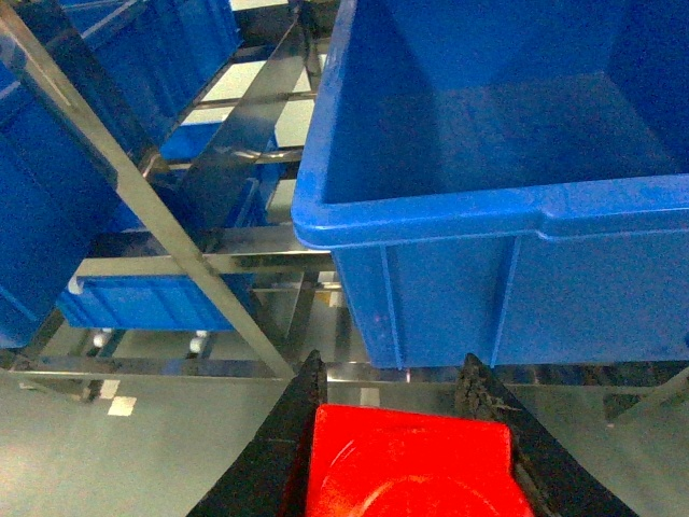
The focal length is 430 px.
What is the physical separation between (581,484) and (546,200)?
0.152m

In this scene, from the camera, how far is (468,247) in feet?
0.717

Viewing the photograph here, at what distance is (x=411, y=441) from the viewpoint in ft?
0.218

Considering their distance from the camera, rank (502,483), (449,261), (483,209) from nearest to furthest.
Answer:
(502,483)
(483,209)
(449,261)

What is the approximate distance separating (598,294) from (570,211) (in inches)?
3.07

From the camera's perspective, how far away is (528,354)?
0.976 feet

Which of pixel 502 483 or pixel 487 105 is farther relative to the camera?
pixel 487 105

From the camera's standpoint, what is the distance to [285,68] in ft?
2.725

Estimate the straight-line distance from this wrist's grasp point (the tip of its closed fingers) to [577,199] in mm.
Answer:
136

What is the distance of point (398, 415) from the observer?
0.227ft

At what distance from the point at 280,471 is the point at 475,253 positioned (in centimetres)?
18.1

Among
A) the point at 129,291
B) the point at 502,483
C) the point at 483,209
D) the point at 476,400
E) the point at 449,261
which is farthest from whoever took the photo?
the point at 129,291

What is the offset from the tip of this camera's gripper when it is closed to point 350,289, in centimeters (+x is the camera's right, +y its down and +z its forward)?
(-0.8, -0.9, 15.5)

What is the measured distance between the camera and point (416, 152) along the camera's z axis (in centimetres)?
53.9

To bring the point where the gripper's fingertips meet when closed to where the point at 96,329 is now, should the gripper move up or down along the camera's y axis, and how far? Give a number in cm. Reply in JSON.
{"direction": "down", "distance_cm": 11.9}

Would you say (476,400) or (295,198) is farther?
(295,198)

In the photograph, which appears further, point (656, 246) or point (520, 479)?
point (656, 246)

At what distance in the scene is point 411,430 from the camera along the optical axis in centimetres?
6.8

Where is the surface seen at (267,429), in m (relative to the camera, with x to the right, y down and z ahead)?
(-0.014, 0.027, 0.071)

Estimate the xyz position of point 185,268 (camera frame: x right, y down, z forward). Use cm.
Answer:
(-18.6, 0.2, 49.1)

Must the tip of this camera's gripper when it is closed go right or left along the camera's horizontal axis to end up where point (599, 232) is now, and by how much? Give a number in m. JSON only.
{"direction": "right", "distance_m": 0.101}

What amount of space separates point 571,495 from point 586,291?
200 mm

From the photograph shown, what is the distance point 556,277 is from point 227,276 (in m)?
0.395

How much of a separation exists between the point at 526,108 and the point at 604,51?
136mm

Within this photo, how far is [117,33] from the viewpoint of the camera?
557mm

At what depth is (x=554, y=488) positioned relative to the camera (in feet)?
0.201

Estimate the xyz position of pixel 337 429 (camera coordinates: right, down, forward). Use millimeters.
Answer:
(-2, 25, 66)
